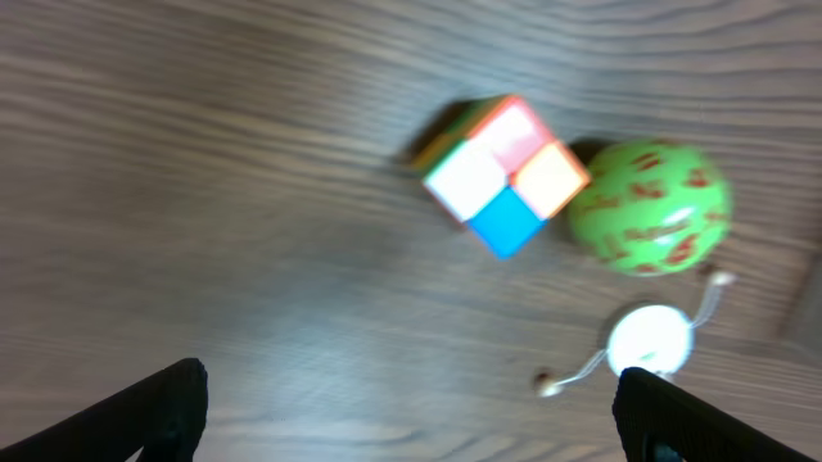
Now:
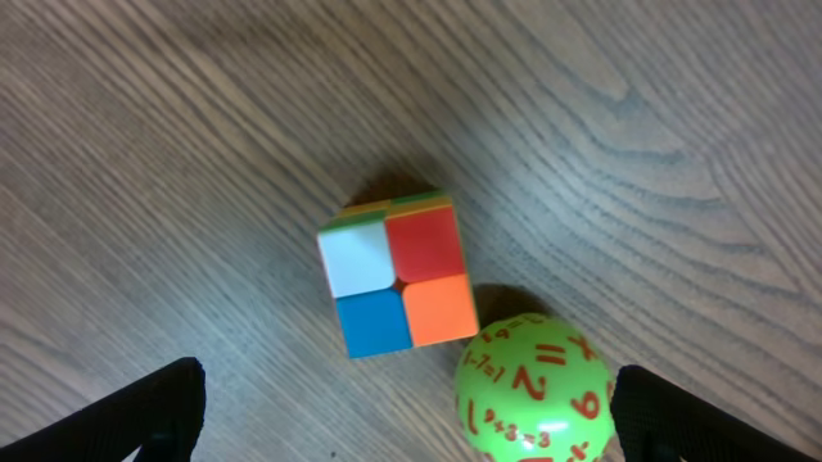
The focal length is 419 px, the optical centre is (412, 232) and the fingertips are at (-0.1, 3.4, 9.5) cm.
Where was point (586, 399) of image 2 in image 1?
[691, 175]
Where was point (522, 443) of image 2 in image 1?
[664, 237]
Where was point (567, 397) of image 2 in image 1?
[677, 182]
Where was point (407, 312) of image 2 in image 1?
[526, 197]
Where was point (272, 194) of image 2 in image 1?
[348, 188]
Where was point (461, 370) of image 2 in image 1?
[581, 223]
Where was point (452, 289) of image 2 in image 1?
[550, 157]
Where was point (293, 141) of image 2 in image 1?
[338, 136]
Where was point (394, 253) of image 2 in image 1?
[492, 157]
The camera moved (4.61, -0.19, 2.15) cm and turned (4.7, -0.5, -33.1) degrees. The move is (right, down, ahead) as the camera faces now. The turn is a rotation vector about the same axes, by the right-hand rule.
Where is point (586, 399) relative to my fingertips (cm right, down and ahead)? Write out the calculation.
Same point in image 1: (691, 175)
Lens distortion: small
Corrected for the turn = (691, 175) rotated by (-4.7, 0.5, 33.1) degrees = (674, 372)
Disparity in x = 674 - 586 = 88 px
Pixels from centre = 674 - 412 = 262 px
Depth = (focal length * move right - pixels from centre * move ahead) / disparity = (419 * 4.61 - 262 * 2.15) / 88 = (1931.59 - 563.3) / 88 = 1368.29 / 88 = 15.5 cm
Right of the camera = (x - centre x) * depth / focal length = (586 - 412) * 15.5 / 419 = 6.4 cm
Down from the camera = (y - centre y) * depth / focal length = (399 - 232) * 15.5 / 419 = 6.2 cm
Offset = (right, down, depth) - fingertips = (6.4, 6.2, 15.5) - (-0.1, 3.4, 9.5) = (6.5, 2.8, 6.0) cm
Between the fingers? no
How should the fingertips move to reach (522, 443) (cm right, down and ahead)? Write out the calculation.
Same point in image 1: (664, 237)
Lens distortion: small
Corrected for the turn = (664, 237) rotated by (-4.7, 0.5, 33.1) degrees = (619, 411)
Disparity in x = 619 - 522 = 97 px
Pixels from centre = 619 - 412 = 207 px
Depth = (focal length * move right - pixels from centre * move ahead) / disparity = (419 * 4.61 - 207 * 2.15) / 97 = (1931.59 - 445.05) / 97 = 1486.54 / 97 = 15.3 cm
Right of the camera = (x - centre x) * depth / focal length = (522 - 412) * 15.3 / 419 = 4.0 cm
Down from the camera = (y - centre y) * depth / focal length = (443 - 232) * 15.3 / 419 = 7.7 cm
Offset = (right, down, depth) - fingertips = (4.0, 7.7, 15.3) - (-0.1, 3.4, 9.5) = (4.1, 4.3, 5.8) cm
Between the fingers? no
